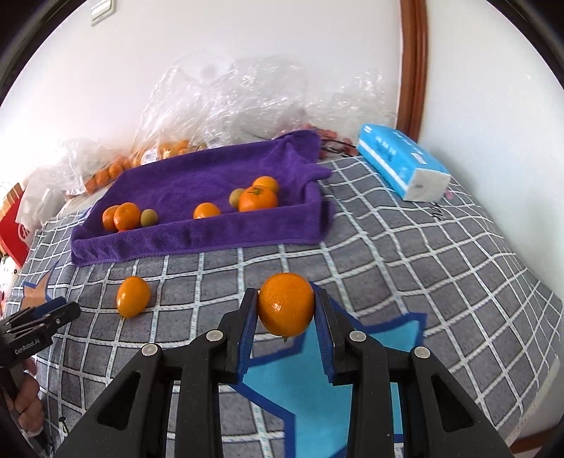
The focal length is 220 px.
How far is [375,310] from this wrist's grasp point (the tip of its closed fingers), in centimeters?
8.1

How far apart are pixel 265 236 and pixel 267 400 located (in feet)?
0.485

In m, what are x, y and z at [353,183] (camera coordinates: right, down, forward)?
(0.097, -0.084, 0.299)

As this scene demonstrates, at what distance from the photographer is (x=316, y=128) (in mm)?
403

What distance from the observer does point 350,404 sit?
110 millimetres

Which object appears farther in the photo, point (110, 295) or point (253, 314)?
point (110, 295)

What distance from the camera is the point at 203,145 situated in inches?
14.43

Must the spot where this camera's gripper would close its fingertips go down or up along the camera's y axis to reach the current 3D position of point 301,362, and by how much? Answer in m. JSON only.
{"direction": "down", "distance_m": 0.049}

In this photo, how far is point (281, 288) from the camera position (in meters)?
0.109

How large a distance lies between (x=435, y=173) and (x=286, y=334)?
0.277 metres

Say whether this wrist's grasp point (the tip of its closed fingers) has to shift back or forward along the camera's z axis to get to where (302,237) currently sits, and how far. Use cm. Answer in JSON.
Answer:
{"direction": "forward", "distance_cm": 8.6}

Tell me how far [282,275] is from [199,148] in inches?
14.23

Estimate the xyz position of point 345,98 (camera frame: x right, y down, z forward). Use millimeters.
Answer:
(131, -314, 391)

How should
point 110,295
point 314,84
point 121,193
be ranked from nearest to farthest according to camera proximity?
point 110,295, point 121,193, point 314,84

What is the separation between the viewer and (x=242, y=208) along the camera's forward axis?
8.84 inches

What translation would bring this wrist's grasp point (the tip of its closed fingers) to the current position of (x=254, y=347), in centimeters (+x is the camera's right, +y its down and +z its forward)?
(-2.5, 4.2, 1.7)

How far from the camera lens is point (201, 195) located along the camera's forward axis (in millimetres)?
291

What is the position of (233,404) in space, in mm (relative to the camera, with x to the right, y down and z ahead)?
(-35, 108, 109)

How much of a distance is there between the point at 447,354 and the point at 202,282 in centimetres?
22.5

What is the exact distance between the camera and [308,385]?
0.122m

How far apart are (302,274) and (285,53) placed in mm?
491

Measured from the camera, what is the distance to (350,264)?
0.634 feet

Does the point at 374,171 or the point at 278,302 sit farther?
the point at 374,171

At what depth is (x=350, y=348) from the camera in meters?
0.073

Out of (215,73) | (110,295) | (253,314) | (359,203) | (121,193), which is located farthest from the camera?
(215,73)

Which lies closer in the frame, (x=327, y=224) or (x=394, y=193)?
(x=327, y=224)

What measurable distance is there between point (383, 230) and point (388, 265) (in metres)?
0.048
